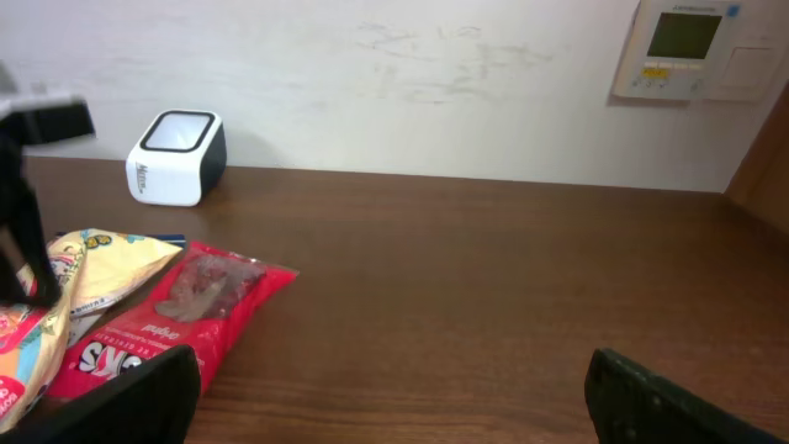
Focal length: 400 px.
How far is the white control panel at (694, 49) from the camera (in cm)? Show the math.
True size ≈ 14.7 cm
Opposite edges: (626, 46), (731, 51)
Size in pixels = √((731 − 626)² + (51 − 46)²) = 105 px
Distance = focal length × true size ÷ size in pixels = 400 × 14.7 ÷ 105 = 56.0 cm
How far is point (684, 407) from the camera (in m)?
0.065
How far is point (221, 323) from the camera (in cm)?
29.0
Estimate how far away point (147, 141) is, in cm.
49.7
